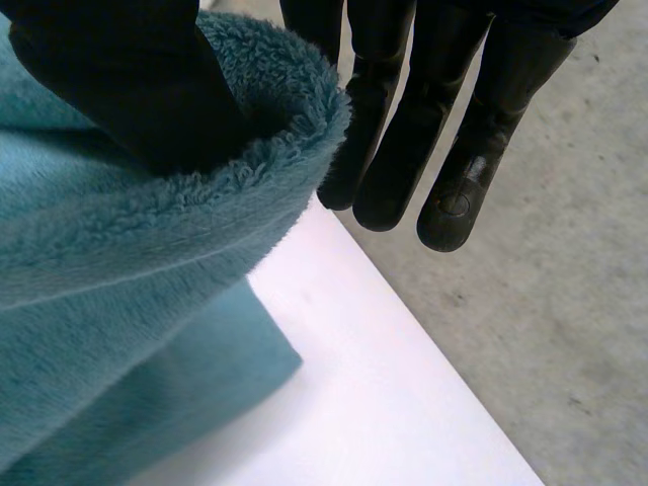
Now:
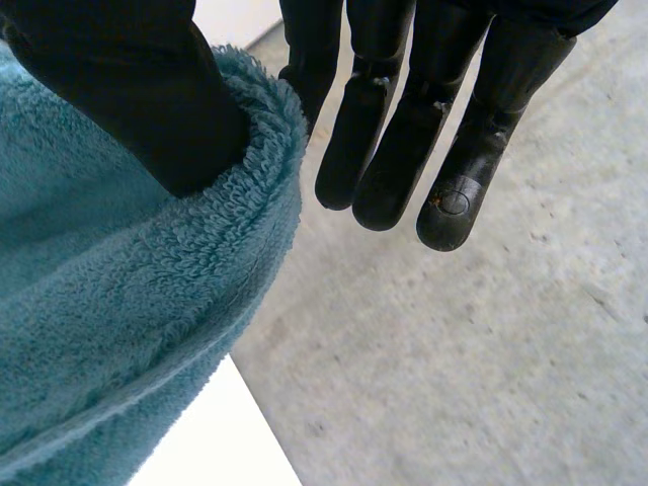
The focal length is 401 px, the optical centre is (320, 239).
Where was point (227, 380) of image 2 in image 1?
[350, 255]
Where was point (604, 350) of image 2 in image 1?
out of view
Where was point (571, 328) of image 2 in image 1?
out of view
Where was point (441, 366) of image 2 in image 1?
[616, 214]
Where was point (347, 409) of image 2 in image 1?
[490, 275]
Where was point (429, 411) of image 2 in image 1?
[599, 270]
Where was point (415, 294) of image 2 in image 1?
[574, 129]
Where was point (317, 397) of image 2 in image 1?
[452, 265]
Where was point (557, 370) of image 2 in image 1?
out of view
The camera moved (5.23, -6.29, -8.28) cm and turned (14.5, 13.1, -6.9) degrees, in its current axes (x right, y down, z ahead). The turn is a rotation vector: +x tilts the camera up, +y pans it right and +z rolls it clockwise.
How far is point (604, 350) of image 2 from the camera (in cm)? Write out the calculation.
Match in image 1: out of view, so can't triangulate
Depth by eye: about 59.7 cm
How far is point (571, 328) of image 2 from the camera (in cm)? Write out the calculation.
Match in image 1: out of view, so can't triangulate
Depth by eye: about 61.8 cm
